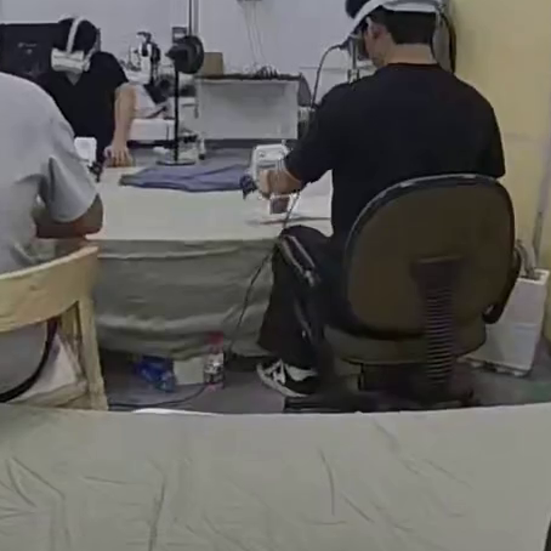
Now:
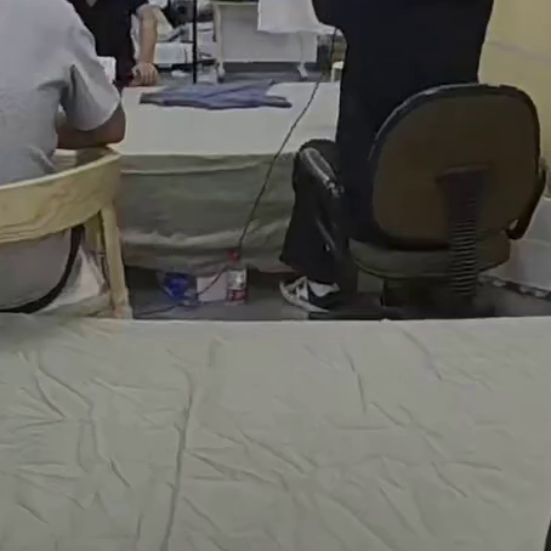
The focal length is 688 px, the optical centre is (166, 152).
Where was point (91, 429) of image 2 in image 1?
[64, 522]
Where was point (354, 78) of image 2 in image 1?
[331, 166]
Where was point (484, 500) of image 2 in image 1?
out of view
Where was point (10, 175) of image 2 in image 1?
out of view
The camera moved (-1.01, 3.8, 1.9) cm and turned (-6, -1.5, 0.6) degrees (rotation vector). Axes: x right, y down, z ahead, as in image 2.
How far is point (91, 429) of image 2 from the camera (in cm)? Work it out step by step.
In image 1: (64, 522)
Lens distortion: too large to triangulate
Estimated depth ≈ 80.7 cm
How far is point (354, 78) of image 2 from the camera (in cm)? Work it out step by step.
In image 1: (331, 166)
Lens distortion: too large to triangulate
Estimated depth ≈ 150.4 cm
